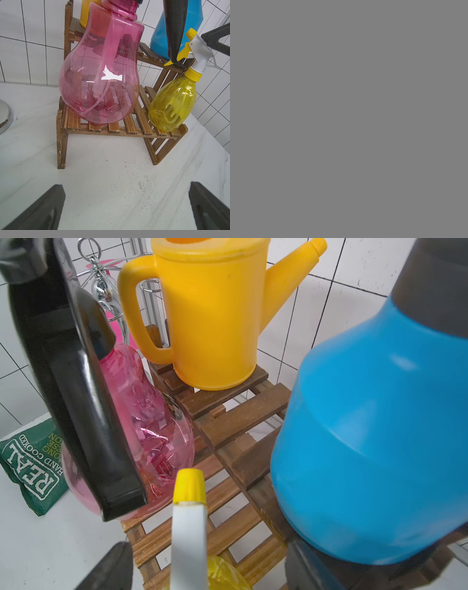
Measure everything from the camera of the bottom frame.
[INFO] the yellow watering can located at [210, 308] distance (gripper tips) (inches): 6.4
